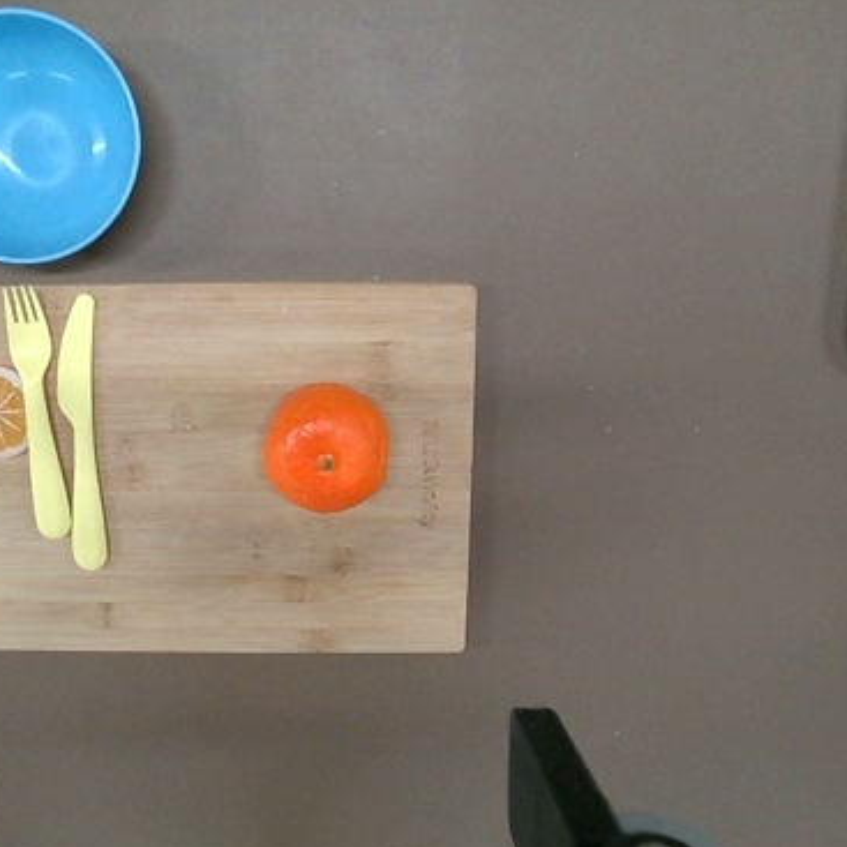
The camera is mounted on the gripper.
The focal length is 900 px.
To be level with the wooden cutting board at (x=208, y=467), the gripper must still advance 395 mm.
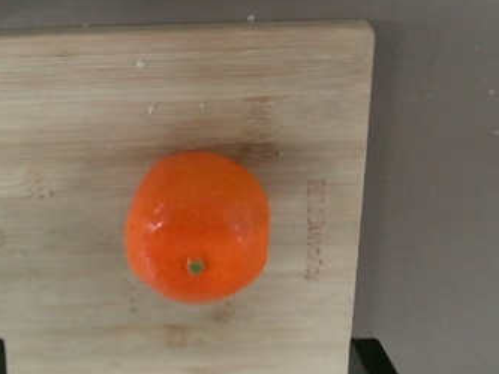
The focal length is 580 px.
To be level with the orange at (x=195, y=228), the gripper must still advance 99 mm.
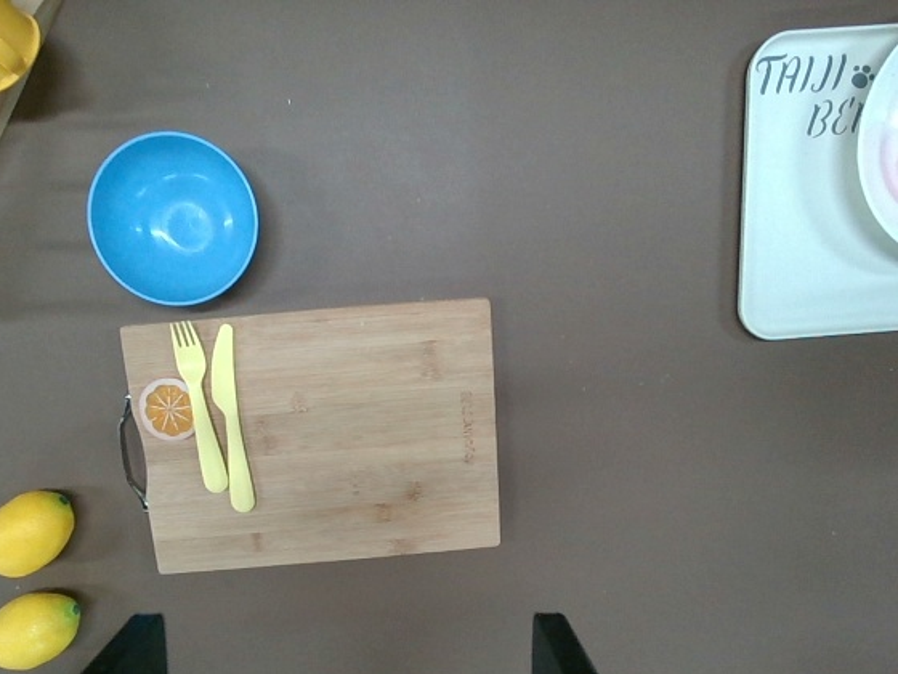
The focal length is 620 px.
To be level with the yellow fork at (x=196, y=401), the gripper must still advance 394 mm.
